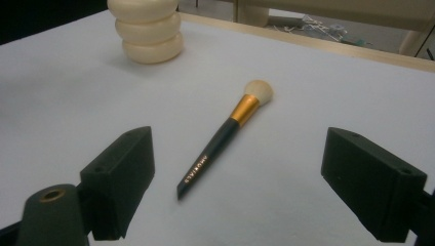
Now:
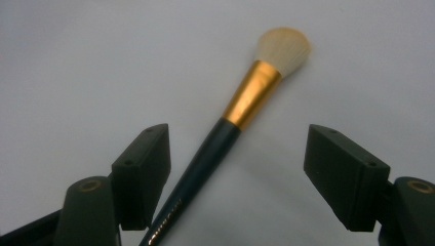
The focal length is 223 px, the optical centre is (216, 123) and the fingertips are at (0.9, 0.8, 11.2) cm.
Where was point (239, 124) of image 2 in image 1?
[239, 122]
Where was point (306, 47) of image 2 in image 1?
[271, 91]
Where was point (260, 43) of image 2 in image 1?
[246, 86]
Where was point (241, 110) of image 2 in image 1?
[240, 115]
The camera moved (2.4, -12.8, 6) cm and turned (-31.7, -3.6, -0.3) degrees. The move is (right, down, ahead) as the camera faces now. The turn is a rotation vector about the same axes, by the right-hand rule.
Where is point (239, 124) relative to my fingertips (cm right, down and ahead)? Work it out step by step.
Same point in image 1: (239, 122)
Lens distortion: small
With the camera's turn undone = (239, 122) rotated by (31.7, 3.6, 0.3) degrees = (259, -17)
Shift in y = -17 - 124 = -141 px
Pixels from centre = -17 - 123 = -140 px
Depth = (focal length * move down - pixels from centre * move ahead) / shift = (223 * (-12.8) - (-140) * 6) / (-141) = (-2854.4 - (-840)) / (-141) = -2014.4 / (-141) = 14.3 cm
Right of the camera = (x - centre x) * depth / focal length = (239 - 216) * 14.3 / 223 = 1.5 cm
Down from the camera = (y - centre y) * depth / focal length = (124 - 123) * 14.3 / 223 = 0.1 cm
From the fingertips = (right, down, depth) - fingertips = (1.5, 0.1, 14.3) - (0.9, 0.8, 11.2) = (0.6, -0.7, 3.1) cm
Between the fingers? no
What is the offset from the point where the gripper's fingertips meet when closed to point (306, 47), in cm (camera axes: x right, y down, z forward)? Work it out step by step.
Same point in image 1: (271, 91)
Lens distortion: small
With the camera's turn undone = (271, 91) rotated by (31.7, 3.6, 0.3) degrees = (306, -65)
Shift in y = -65 - 47 = -112 px
Pixels from centre = -65 - 123 = -188 px
Depth = (focal length * move down - pixels from centre * move ahead) / shift = (223 * (-12.8) - (-188) * 6) / (-112) = (-2854.4 - (-1128)) / (-112) = -1726.4 / (-112) = 15.4 cm
Right of the camera = (x - centre x) * depth / focal length = (306 - 216) * 15.4 / 223 = 6.2 cm
Down from the camera = (y - centre y) * depth / focal length = (47 - 123) * 15.4 / 223 = -5.2 cm
From the fingertips = (right, down, depth) - fingertips = (6.2, -5.2, 15.4) - (0.9, 0.8, 11.2) = (5.3, -6.0, 4.2) cm
Between the fingers? no
